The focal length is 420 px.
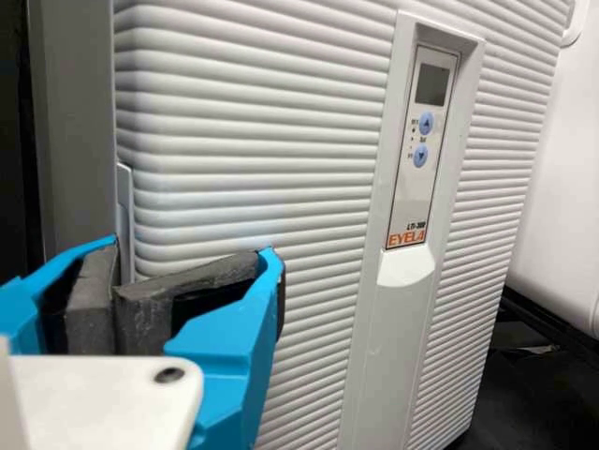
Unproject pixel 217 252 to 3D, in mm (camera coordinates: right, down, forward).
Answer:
(-35, 13, 186)

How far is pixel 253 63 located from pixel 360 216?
0.333 ft

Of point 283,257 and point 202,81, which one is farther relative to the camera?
point 283,257

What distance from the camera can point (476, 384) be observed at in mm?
407

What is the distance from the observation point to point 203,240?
0.594 feet

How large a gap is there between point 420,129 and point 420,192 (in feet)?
0.129

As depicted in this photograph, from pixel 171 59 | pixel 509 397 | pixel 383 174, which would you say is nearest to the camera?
pixel 171 59

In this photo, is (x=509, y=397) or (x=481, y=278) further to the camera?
(x=509, y=397)

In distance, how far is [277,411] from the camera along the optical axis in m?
0.236

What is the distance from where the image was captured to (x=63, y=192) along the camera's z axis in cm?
31.1

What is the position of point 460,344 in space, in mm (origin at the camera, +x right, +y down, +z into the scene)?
(139, 103, 357)

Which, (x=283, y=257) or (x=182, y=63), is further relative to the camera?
(x=283, y=257)

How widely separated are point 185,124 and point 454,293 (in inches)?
9.81

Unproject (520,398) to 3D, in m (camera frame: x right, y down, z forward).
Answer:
(0.271, 0.213, 0.511)

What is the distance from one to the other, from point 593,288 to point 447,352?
0.430 ft

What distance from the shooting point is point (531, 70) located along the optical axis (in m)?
0.306

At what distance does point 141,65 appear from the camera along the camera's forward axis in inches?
6.05

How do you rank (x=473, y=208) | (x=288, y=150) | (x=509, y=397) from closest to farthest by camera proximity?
(x=288, y=150), (x=473, y=208), (x=509, y=397)

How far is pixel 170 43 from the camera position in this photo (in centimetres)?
15.4

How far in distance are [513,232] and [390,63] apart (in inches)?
8.65

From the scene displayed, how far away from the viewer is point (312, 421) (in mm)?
256

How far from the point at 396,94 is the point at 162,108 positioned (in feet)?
0.408

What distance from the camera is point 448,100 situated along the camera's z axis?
25.6cm
